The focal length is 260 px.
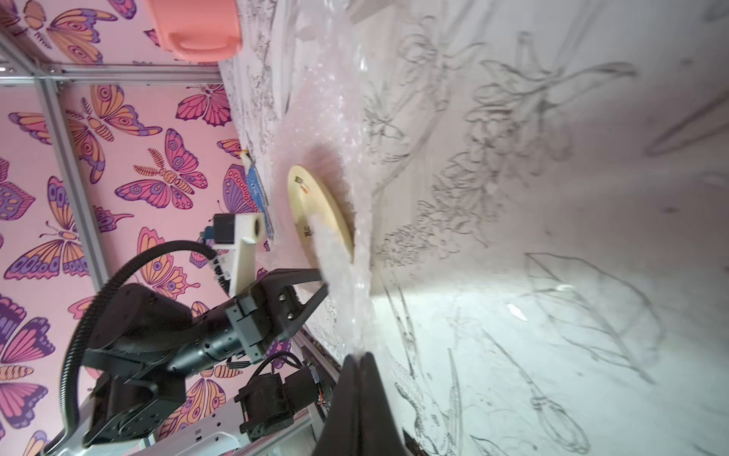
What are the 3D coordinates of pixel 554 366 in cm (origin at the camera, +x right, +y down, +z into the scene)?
(8.5, 5.8, 11.1)

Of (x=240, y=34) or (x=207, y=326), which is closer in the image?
(x=207, y=326)

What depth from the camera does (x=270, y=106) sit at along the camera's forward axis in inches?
15.22

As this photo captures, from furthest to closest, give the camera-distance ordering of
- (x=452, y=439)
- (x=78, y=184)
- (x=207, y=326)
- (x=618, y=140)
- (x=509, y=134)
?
(x=78, y=184), (x=207, y=326), (x=452, y=439), (x=509, y=134), (x=618, y=140)

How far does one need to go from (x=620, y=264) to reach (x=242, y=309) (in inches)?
10.54

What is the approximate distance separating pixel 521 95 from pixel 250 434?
0.546 m

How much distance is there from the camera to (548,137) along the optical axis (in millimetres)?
92

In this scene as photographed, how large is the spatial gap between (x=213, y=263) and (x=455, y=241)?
0.864ft

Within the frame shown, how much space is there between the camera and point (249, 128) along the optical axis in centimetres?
56.5

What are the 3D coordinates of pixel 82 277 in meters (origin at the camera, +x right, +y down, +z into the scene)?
(-0.665, 0.120, 0.615)

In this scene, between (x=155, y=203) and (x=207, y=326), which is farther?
(x=155, y=203)

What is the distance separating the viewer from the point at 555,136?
0.090 metres

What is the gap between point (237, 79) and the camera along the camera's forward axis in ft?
1.791

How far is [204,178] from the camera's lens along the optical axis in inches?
29.47

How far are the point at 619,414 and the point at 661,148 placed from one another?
0.089 metres

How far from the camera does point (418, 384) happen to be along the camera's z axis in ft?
0.688

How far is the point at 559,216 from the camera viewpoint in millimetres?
96
